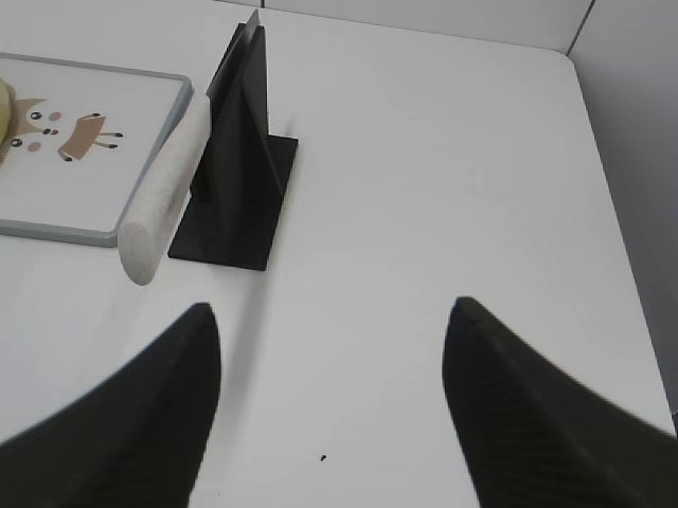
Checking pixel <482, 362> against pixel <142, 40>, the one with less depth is pixel <482, 362>.
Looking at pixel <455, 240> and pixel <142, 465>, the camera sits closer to pixel <142, 465>.
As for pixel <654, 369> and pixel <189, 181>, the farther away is pixel <654, 369>.
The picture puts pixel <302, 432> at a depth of 33.7 centimeters.
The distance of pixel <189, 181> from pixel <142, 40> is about 37.5 centimeters.
